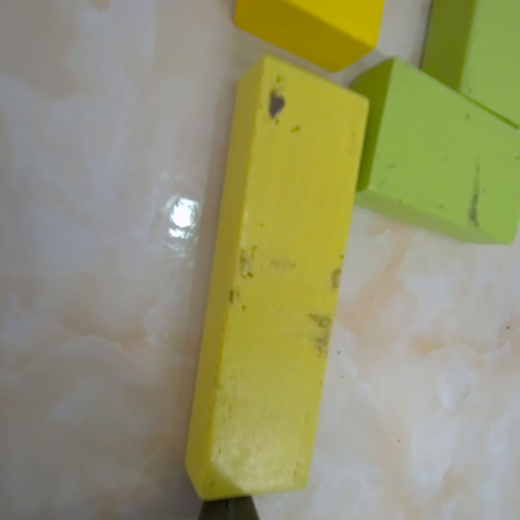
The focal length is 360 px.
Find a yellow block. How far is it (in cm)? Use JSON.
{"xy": [300, 118], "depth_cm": 7.5}
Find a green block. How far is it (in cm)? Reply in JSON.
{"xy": [487, 26], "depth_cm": 9.4}
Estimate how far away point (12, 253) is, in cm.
7.3
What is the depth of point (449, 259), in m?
0.121
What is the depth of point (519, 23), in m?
0.098
